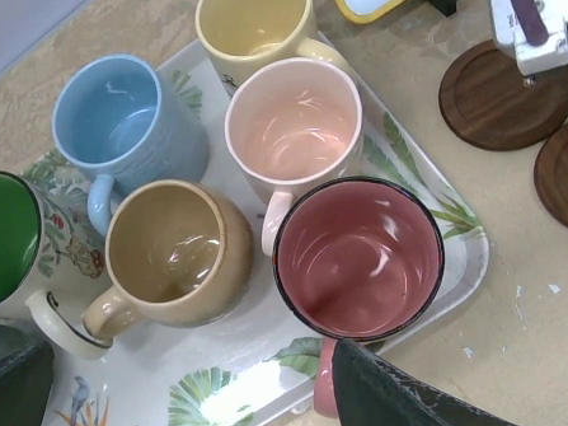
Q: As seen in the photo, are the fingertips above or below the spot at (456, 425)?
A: above
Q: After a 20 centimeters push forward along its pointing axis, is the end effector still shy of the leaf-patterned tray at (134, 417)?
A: no
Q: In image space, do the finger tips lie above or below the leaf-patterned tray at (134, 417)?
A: above
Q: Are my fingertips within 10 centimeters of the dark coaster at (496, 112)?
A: no
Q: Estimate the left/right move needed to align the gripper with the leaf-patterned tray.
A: 6.0 centimeters to the left
